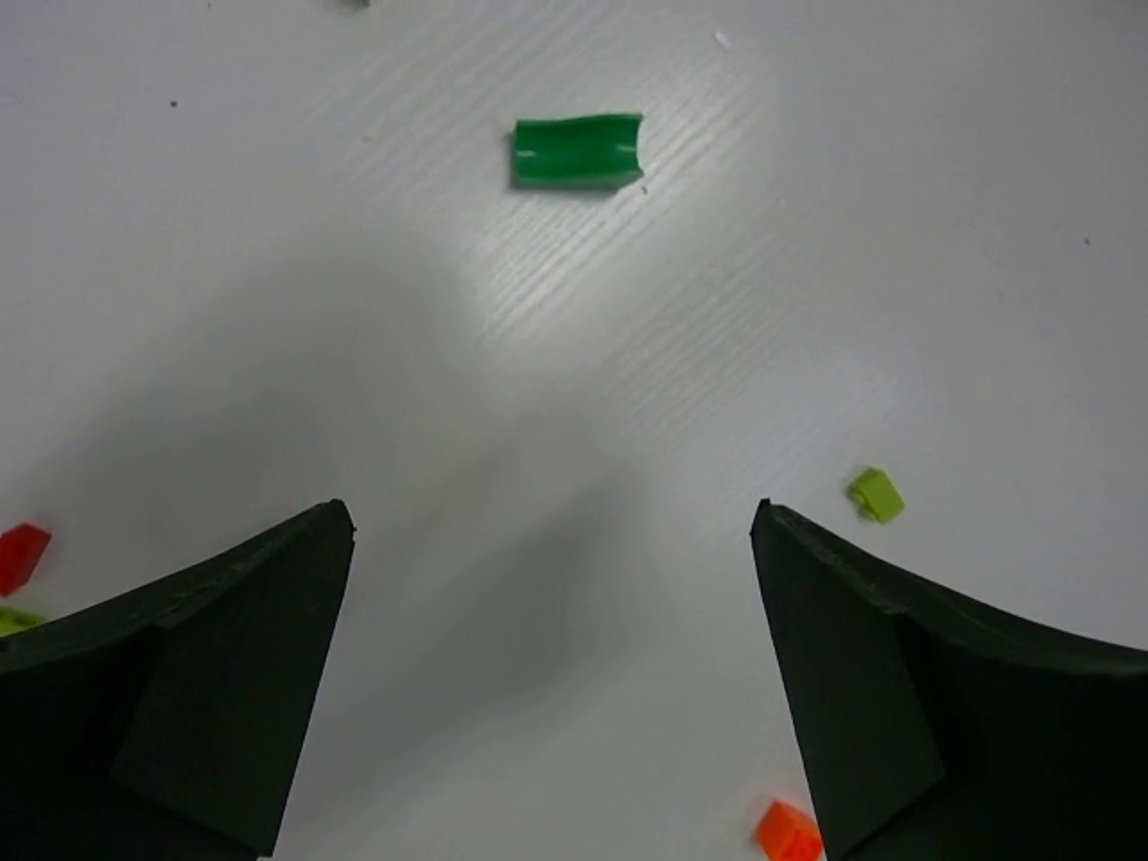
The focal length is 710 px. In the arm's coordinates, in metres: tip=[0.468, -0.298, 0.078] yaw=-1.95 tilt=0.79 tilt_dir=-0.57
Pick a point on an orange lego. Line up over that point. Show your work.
Orange lego: pixel (786, 834)
Where the gripper would land: (519, 472)
Error right in the picture ≈ 0.090 m
Error up in the picture ≈ -0.130 m
Picture right, in the arm's axes = (cos(yaw), sin(yaw)) = (cos(-1.95), sin(-1.95)) = (-0.370, -0.929)
Picture up, in the arm's axes = (-sin(yaw), cos(yaw)) = (0.929, -0.370)
Move = error right × picture right + error up × picture up = 0.090 × (-0.370, -0.929) + (-0.130) × (0.929, -0.370) = (-0.154, -0.036) m
Goal = tip + move = (0.468, -0.298) + (-0.154, -0.036) = (0.314, -0.334) m
Length of the move = √((-0.154)² + (-0.036)²) = 0.158 m
Lined up to begin with (within 0.02 m)? 0.158 ≥ 0.02, so no
